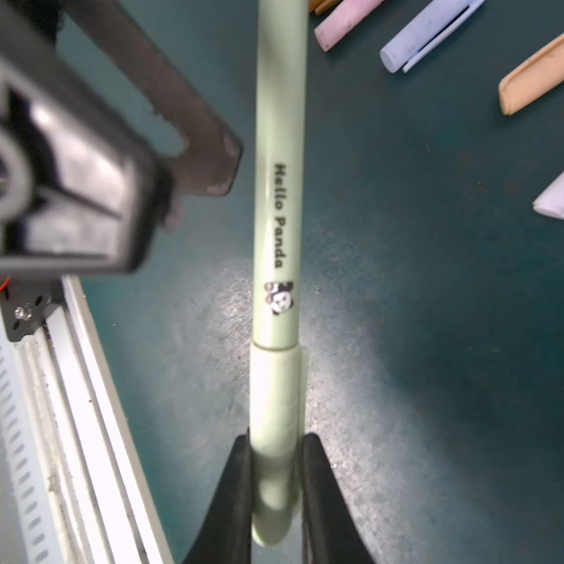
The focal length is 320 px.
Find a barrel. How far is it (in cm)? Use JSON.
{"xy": [280, 146], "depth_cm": 6.8}
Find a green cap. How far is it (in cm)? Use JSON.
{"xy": [274, 390], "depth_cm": 7.9}
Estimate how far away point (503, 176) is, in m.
0.149
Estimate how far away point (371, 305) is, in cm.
16.4
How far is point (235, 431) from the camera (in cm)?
18.9
